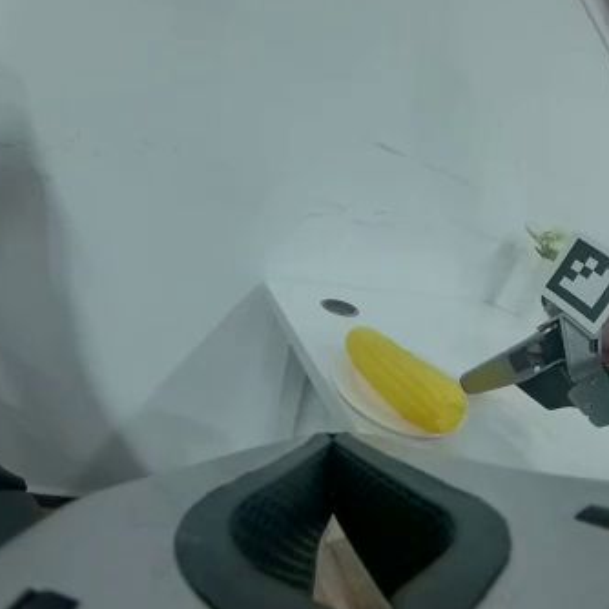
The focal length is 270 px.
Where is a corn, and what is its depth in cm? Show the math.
Position in the image: (414, 389)
Endpoints: (388, 402), (417, 358)
Size in the image = √((417 - 388)² + (402 - 358)²) = 53 px
Real size ≈ 5.2 cm
Depth = focal length · real size / size in the image = 270 · 5.2 / 53 = 26.5 cm
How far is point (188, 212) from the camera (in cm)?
44.0
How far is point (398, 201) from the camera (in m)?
0.593
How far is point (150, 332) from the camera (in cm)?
49.4
